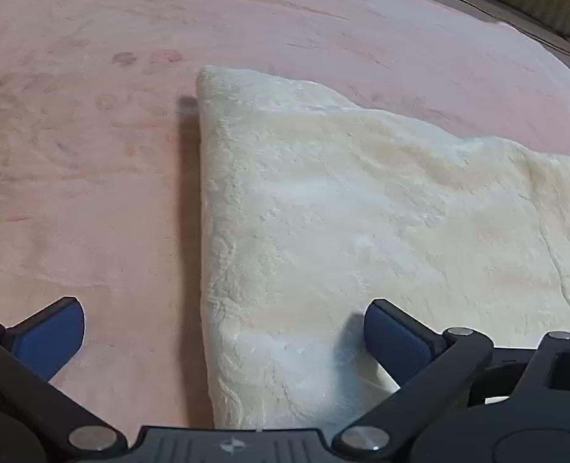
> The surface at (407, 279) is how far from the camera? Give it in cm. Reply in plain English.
The camera sees the surface at (407, 279) at a depth of 17.2 cm.
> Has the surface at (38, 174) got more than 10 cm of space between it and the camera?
yes
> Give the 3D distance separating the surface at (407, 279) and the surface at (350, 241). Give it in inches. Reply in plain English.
A straight line from the surface at (407, 279) to the surface at (350, 241) would be 1.1 in long.
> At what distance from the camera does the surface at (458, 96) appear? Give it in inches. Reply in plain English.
Looking through the camera, the surface at (458, 96) is about 15.9 in away.
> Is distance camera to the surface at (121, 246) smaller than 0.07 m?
no
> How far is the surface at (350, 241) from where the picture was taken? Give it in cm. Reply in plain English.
The camera sees the surface at (350, 241) at a depth of 17.2 cm.
